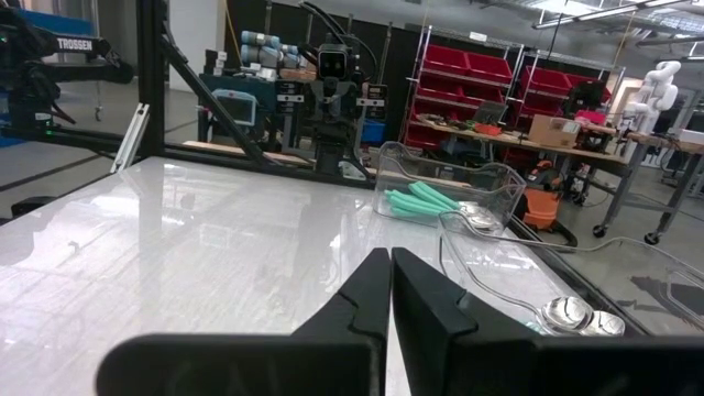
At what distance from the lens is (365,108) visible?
582 mm

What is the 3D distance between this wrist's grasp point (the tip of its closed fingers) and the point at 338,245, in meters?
0.40

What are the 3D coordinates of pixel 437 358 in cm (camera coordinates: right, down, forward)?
(1.5, 2.9, 6.5)

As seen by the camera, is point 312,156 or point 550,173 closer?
point 312,156

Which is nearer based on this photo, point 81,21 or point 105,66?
point 105,66

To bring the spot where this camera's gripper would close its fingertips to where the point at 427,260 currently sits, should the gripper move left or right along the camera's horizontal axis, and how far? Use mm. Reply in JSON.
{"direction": "right", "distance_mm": 95}

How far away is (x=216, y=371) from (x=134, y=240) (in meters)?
0.46

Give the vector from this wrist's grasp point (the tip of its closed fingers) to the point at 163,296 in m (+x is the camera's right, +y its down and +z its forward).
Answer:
(-0.193, 0.075, 0.230)

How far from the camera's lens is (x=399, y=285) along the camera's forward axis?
90 millimetres

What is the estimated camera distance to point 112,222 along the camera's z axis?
1.471ft

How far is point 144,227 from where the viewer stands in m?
0.45

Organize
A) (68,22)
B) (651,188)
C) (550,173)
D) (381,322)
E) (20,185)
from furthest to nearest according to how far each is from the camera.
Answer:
(68,22) → (651,188) → (550,173) → (20,185) → (381,322)

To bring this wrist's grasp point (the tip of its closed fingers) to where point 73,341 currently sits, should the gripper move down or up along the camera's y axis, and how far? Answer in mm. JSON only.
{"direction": "down", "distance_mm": 92}

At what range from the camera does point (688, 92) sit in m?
2.98

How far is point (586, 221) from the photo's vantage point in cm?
347.8

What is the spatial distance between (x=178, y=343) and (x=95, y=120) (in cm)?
426.7

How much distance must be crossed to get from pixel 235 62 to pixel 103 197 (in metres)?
2.64

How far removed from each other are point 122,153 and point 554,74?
483.5 cm

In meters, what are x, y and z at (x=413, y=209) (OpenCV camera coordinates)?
(0.106, 0.018, 0.634)

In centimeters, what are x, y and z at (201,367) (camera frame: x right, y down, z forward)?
(-1.5, 1.7, 3.5)

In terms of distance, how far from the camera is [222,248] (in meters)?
0.44

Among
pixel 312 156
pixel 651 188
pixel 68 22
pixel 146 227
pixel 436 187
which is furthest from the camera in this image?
pixel 68 22

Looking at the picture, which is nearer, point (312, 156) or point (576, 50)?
point (312, 156)

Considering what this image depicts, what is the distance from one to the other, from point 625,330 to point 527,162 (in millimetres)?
3272

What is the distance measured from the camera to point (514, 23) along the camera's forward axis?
4329mm

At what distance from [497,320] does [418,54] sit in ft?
14.67

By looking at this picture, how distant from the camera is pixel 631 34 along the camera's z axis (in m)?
4.31
